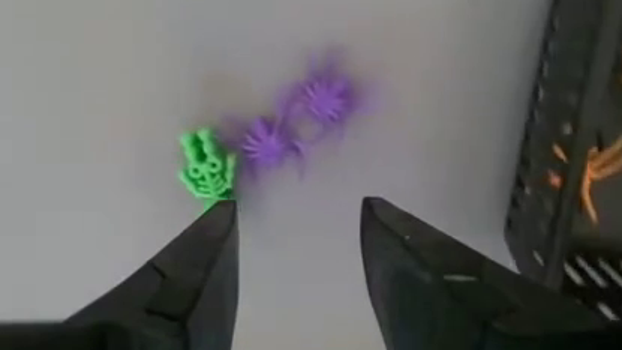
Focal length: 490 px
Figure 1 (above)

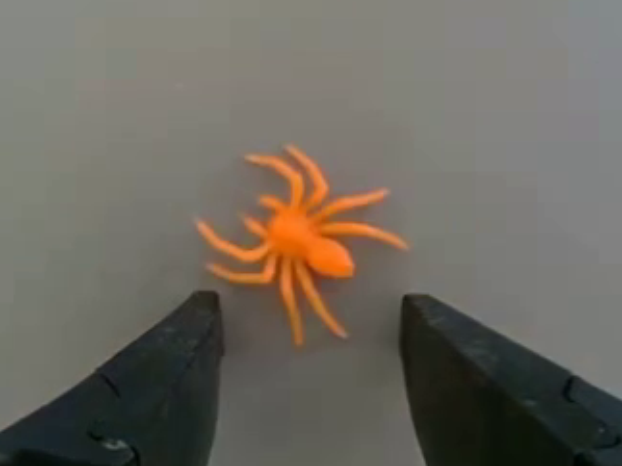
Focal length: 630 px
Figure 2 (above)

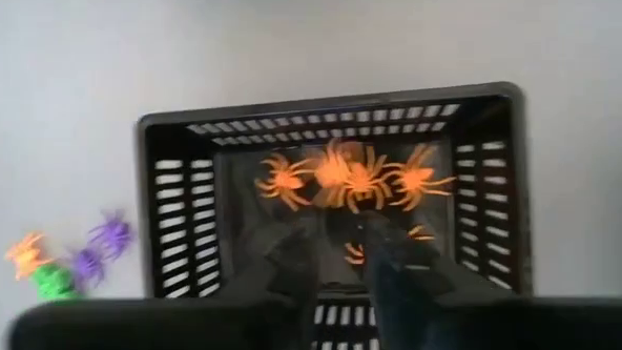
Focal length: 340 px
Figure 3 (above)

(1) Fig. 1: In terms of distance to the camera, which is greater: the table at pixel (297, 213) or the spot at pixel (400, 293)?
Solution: Farther: the table at pixel (297, 213)
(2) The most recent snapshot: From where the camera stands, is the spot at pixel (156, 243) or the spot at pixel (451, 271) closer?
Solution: The spot at pixel (451, 271) is the nearer one.
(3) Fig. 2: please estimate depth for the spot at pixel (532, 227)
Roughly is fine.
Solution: I'd estimate 4 inches.
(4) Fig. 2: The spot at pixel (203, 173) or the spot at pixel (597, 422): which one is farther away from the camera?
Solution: The spot at pixel (203, 173) is the farther one.
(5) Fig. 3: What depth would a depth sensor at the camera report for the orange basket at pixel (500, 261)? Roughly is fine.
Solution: Looks like 5 inches.
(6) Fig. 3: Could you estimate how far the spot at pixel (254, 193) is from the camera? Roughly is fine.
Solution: The camera is 7 inches from the spot at pixel (254, 193).
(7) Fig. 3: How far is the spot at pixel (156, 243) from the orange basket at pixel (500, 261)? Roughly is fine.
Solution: Roughly 5 inches.
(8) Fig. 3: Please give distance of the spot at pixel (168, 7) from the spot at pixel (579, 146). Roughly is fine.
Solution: approx 9 inches
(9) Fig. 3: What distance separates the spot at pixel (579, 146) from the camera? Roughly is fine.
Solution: It's 6 inches away.
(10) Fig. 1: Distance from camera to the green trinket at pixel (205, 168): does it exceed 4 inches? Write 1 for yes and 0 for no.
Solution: 1
